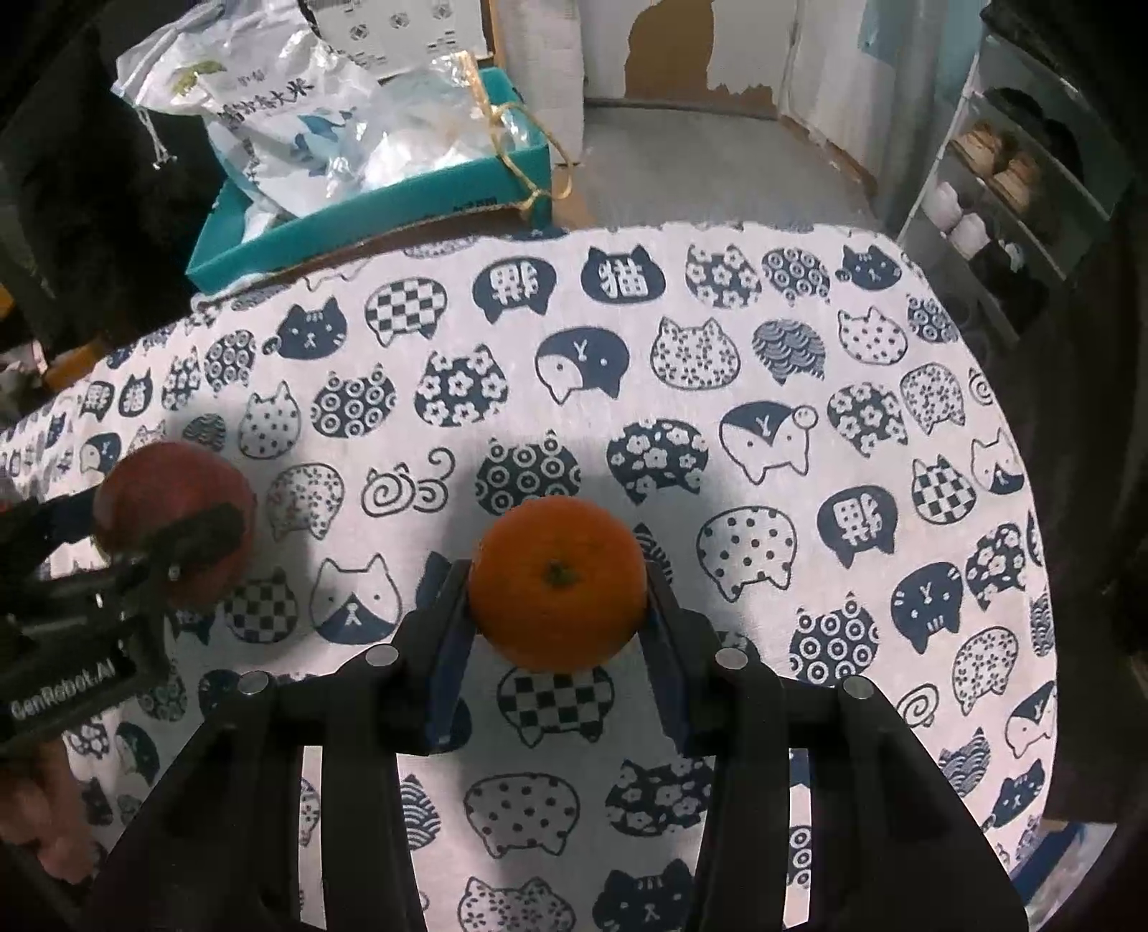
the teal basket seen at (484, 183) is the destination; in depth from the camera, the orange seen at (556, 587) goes farther
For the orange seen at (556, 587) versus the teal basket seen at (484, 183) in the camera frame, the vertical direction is down.
